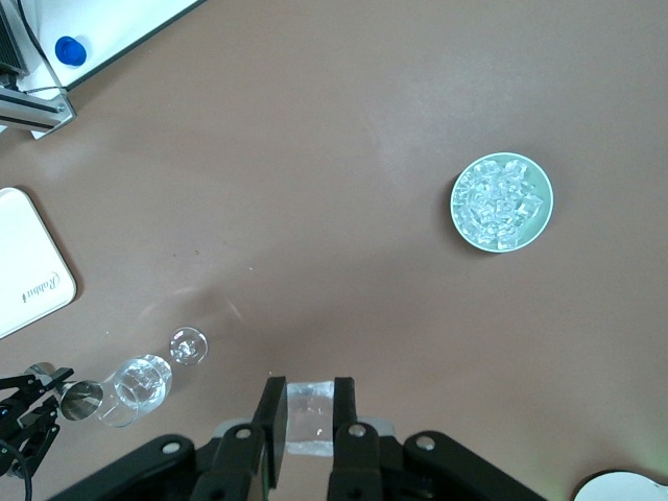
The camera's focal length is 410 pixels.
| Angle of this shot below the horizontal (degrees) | 79 |
